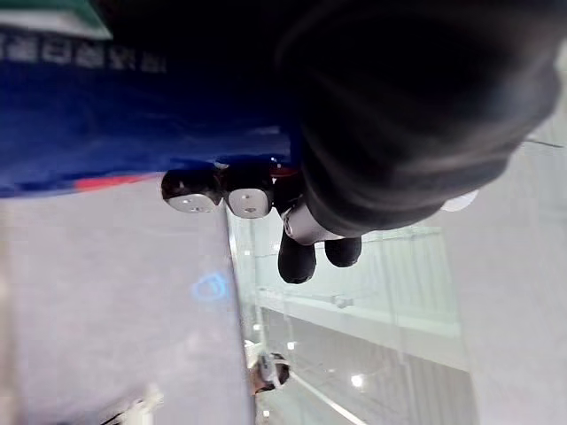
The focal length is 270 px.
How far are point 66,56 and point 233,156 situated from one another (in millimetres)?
40

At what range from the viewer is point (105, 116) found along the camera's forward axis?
0.06 metres

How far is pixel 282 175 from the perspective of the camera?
87mm

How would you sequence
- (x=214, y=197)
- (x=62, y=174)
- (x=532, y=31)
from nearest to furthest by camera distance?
(x=532, y=31)
(x=62, y=174)
(x=214, y=197)

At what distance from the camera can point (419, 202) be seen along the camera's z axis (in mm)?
70

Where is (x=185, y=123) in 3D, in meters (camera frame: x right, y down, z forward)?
(-0.027, -0.025, 0.068)

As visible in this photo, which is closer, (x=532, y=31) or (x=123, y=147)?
(x=532, y=31)

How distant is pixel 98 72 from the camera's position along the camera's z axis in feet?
0.19

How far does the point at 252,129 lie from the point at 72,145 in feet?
0.14

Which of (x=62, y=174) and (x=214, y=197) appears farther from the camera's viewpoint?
(x=214, y=197)

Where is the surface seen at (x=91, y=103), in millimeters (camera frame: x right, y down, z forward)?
(-45, -27, 60)

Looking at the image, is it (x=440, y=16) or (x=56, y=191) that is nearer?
(x=440, y=16)

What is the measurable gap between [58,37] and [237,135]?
0.04 meters

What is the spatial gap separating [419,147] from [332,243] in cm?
8.0

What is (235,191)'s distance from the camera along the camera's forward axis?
83 millimetres

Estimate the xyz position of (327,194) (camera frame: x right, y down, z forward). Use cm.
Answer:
(1.0, -0.8, 7.3)

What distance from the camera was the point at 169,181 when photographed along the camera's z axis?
0.08 meters

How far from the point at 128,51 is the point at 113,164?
0.03 metres

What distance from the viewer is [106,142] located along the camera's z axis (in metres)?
0.07

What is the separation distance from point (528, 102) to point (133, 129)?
3.42 inches

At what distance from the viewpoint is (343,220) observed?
0.08 metres

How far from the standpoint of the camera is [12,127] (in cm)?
5.6

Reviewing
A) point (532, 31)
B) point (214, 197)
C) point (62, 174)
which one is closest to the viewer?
point (532, 31)
